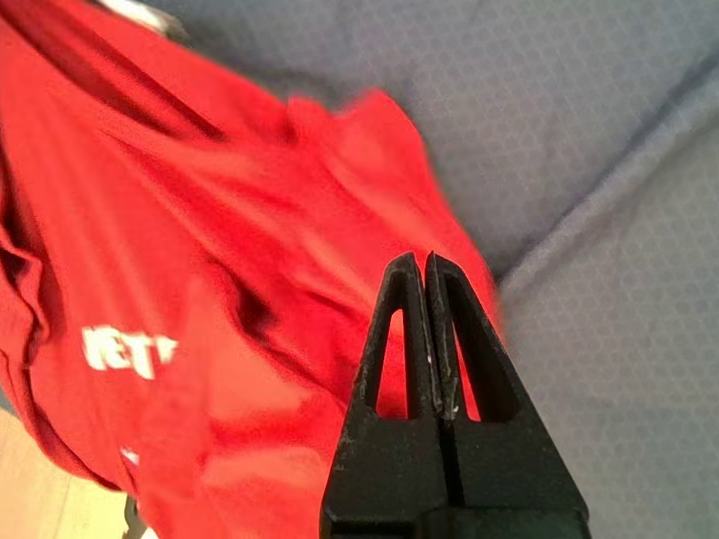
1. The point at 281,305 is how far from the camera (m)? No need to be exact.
It's 0.23 meters away.
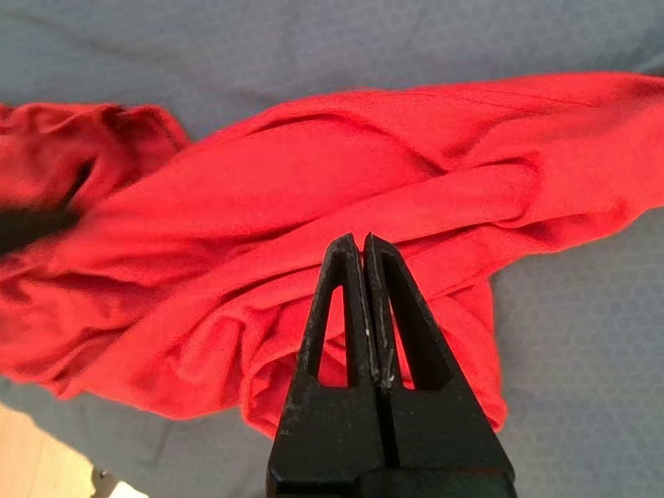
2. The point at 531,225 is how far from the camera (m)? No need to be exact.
It's 0.19 meters away.
